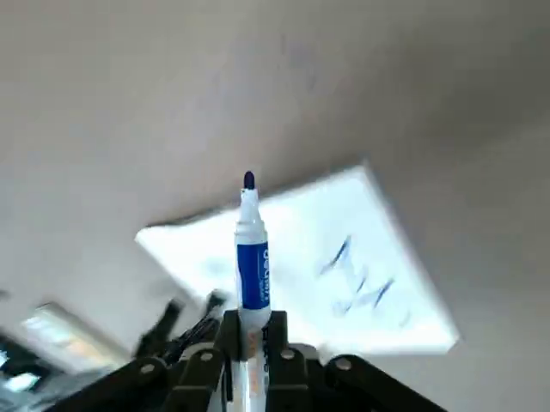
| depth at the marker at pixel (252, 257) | 5 inches |
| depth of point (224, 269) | 14 inches |
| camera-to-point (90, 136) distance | 12 inches |
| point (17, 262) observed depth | 25 inches |
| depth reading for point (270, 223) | 12 inches |
